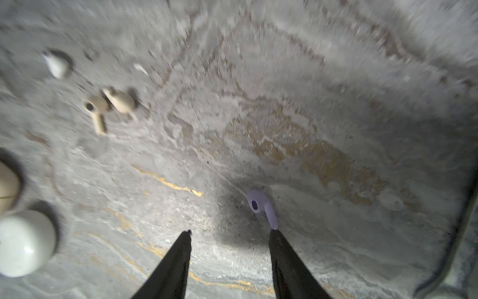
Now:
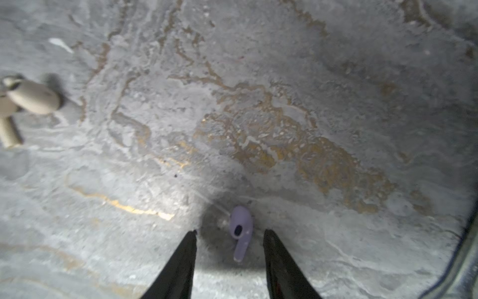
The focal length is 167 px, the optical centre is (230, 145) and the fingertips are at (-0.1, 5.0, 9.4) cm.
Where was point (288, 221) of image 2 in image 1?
[294, 206]
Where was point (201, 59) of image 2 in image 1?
[233, 80]
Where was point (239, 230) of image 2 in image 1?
[256, 206]
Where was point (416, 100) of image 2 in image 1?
[400, 114]
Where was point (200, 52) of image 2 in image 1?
[232, 75]
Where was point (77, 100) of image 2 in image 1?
[145, 104]
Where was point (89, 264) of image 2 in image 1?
[137, 226]
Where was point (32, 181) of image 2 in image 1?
[107, 159]
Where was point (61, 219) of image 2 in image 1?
[122, 189]
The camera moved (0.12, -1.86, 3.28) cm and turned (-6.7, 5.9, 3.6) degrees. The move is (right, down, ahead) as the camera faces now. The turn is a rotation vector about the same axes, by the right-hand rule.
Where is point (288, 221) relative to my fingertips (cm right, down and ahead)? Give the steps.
In image 1: (294, 206)
Lens distortion: small
Corrected for the turn = (294, 206) rotated by (6.7, -5.9, -3.6) degrees = (276, 180)
Parallax in y = 180 - 221 = -41 px
Pixels from centre = 180 - 145 = 35 px
Depth = (focal length × move down - pixels from centre × move ahead) / parallax = (167 × (-1.86) - 35 × 3.28) / (-41) = (-310.62 - 114.8) / (-41) = -425.42 / (-41) = 10.4 cm
Right of the camera ≈ 3.6 cm
Down from the camera ≈ 4.4 cm
From the fingertips = (right, down, depth) - fingertips = (3.6, 4.4, 10.4) - (-0.1, 5.0, 9.4) = (3.7, -0.6, 1.0) cm
Would closing now pinch that exact spot? maybe
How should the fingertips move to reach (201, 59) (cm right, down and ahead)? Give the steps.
In image 1: (233, 80)
Lens distortion: small
Corrected for the turn = (233, 80) rotated by (6.7, -5.9, -3.6) degrees = (210, 56)
Parallax in x = 210 - 201 = 9 px, too small to triangulate
Estimated depth ≈ 9.6 cm
Right of the camera ≈ -1.6 cm
Down from the camera ≈ -4.6 cm
From the fingertips = (right, down, depth) - fingertips = (-1.6, -4.6, 9.6) - (-0.1, 5.0, 9.4) = (-1.5, -9.6, 0.2) cm
Would closing now pinch that exact spot? no
